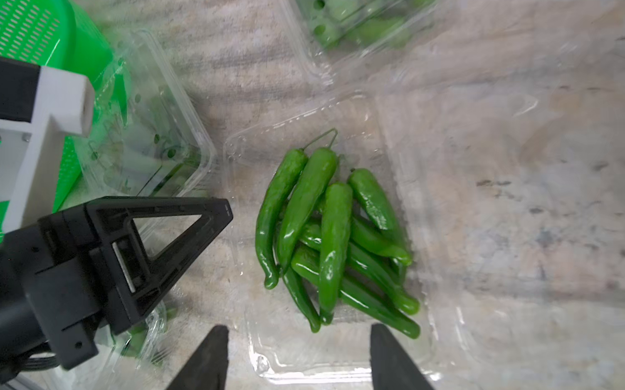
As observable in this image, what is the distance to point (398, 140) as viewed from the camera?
0.234 meters

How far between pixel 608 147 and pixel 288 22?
0.272 m

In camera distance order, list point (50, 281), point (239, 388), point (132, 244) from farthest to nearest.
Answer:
point (239, 388)
point (132, 244)
point (50, 281)

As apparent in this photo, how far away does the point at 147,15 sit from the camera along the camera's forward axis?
35.8 cm

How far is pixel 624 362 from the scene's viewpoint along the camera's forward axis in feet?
0.589

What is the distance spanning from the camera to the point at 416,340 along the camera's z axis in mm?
217

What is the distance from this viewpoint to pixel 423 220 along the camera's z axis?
0.730 ft

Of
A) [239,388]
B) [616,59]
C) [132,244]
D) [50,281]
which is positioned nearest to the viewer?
[50,281]

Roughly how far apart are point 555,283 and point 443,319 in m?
0.073

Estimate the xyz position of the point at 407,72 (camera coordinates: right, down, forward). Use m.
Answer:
(0.079, -0.096, 0.236)

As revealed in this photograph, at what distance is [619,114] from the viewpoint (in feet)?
0.620

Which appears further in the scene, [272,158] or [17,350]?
[272,158]

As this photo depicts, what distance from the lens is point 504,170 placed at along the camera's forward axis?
0.680 feet

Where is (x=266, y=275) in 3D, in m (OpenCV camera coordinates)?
(-0.037, 0.058, 0.220)

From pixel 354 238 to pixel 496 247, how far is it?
0.099 m

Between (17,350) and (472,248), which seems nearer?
(17,350)

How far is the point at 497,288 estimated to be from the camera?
203mm

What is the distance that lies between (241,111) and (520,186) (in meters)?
0.250

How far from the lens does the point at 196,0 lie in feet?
1.081

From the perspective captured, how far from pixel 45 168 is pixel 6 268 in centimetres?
4.7

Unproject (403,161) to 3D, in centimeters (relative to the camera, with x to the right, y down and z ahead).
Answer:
(7.3, -2.6, 23.1)

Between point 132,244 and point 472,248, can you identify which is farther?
point 472,248

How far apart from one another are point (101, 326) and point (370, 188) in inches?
6.95
